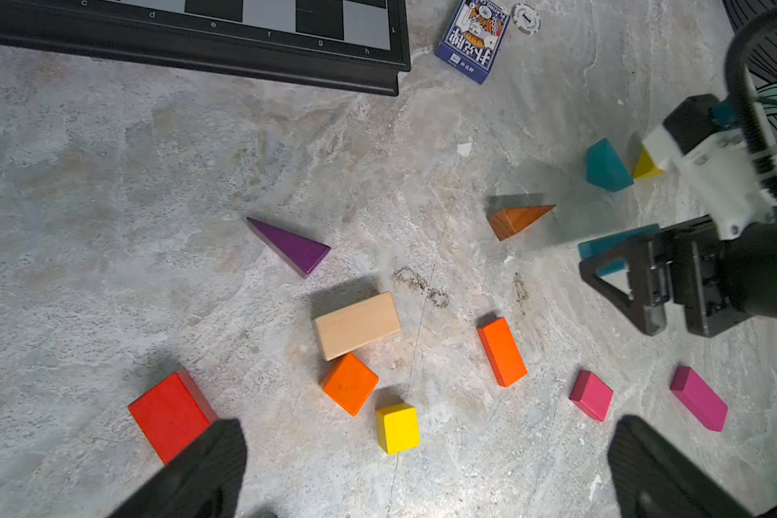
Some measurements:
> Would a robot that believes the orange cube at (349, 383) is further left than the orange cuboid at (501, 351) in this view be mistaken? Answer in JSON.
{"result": "no"}
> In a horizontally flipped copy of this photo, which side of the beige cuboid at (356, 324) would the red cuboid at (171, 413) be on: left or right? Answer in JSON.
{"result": "right"}
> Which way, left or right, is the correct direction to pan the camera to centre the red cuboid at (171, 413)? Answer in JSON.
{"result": "left"}
